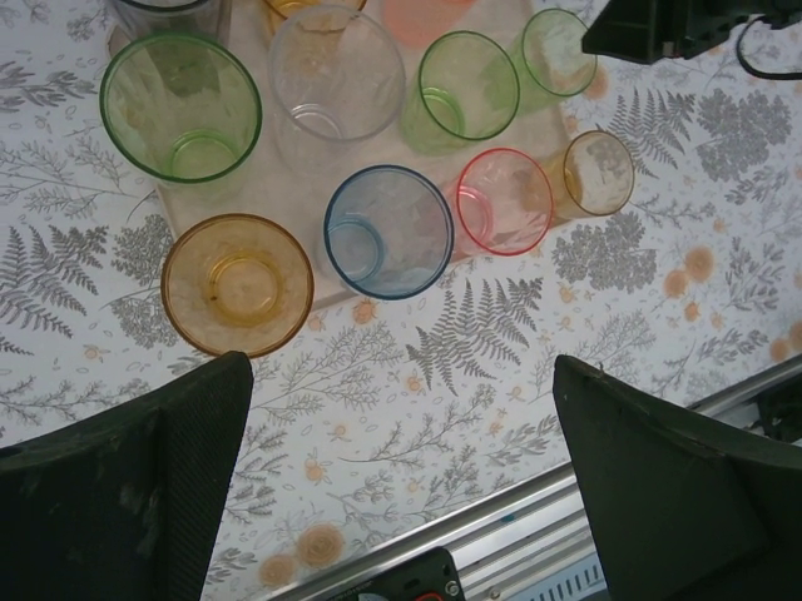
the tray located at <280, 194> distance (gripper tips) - 30.8 cm
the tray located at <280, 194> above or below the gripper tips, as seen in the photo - above
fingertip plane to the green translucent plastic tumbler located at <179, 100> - 23.8 cm
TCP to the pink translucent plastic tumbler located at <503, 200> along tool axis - 28.1 cm
